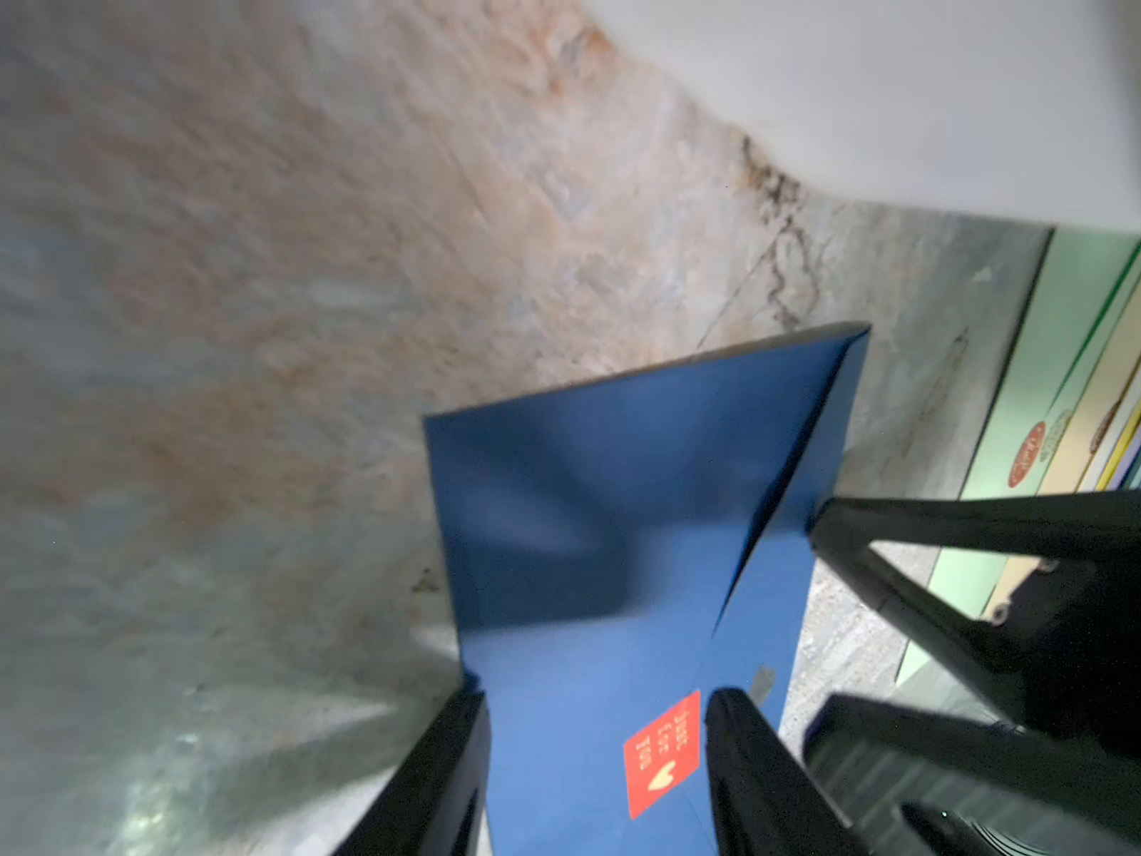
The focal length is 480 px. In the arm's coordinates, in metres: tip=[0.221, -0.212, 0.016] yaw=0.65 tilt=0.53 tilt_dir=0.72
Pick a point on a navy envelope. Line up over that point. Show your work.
Navy envelope: at (630, 494)
Spot straight below the gripper: (565, 659)
Gap right in the picture ≈ 0.016 m
Gap up in the picture ≈ 0.034 m
Picture right, in the arm's axes = (cos(yaw), sin(yaw)) = (cos(0.65), sin(0.65)) = (0.796, 0.605)
Picture up, in the arm's axes = (-sin(yaw), cos(yaw)) = (-0.605, 0.796)
Move = gap right × picture right + gap up × picture up = 0.016 × (0.796, 0.605) + 0.034 × (-0.605, 0.796) = (-0.008, 0.037) m
New position = tip + move = (0.221, -0.212) + (-0.008, 0.037) = (0.213, -0.175) m
Distance to move = √((-0.008)² + 0.037²) = 0.038 m
Lined up already (within 0.02 m)? 0.038 ≥ 0.02, so no
